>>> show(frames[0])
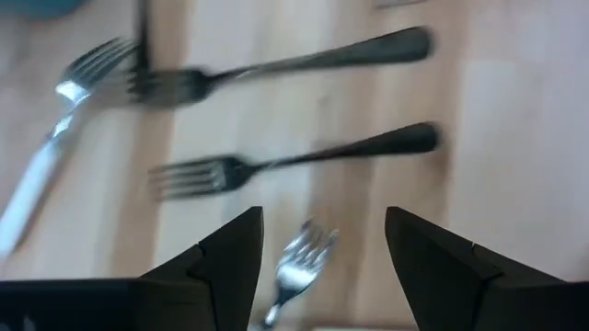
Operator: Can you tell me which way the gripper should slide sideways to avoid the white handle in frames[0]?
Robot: right
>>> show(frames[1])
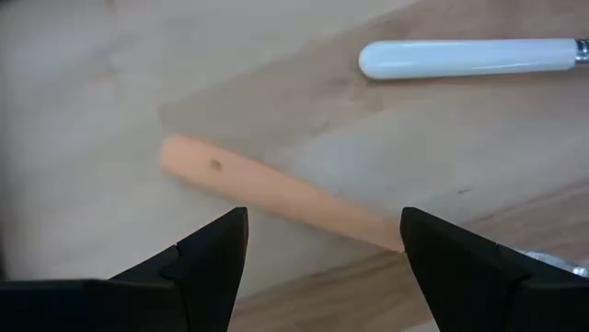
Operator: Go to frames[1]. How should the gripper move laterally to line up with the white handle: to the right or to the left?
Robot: right
